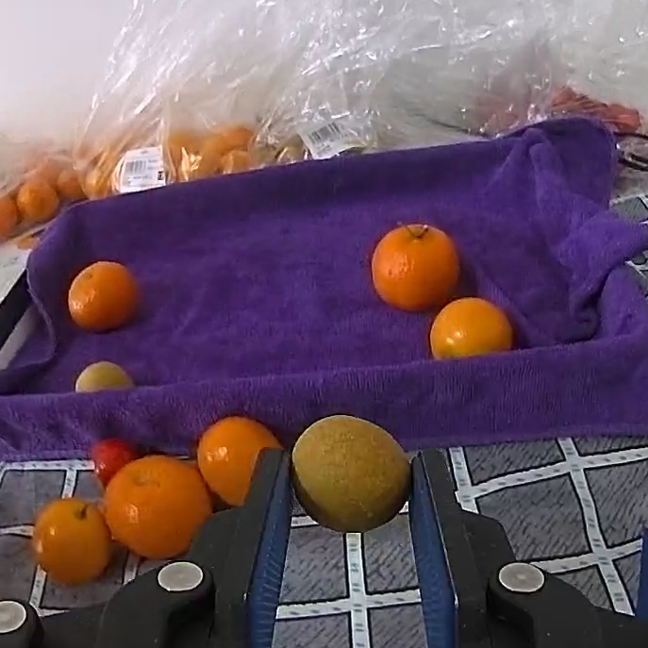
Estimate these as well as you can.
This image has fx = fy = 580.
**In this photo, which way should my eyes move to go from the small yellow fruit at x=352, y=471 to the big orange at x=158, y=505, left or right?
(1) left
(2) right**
(1)

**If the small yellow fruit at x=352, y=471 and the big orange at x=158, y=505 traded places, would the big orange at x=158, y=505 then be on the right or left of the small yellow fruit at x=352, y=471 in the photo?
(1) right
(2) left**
(1)

